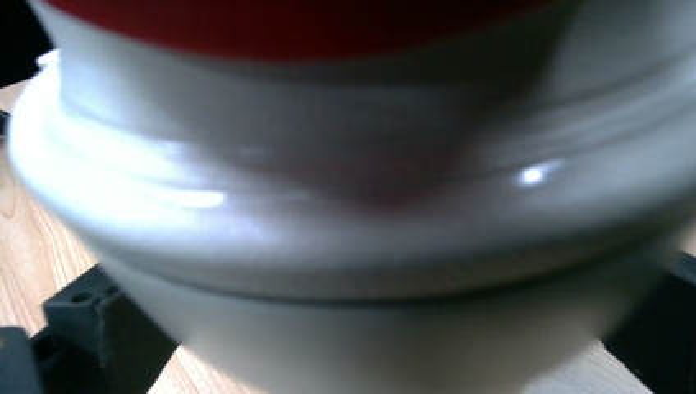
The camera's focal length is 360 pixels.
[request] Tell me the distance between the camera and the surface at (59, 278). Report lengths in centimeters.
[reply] 20.3cm
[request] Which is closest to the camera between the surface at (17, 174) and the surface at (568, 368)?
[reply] the surface at (568, 368)
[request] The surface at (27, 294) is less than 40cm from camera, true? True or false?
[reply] true
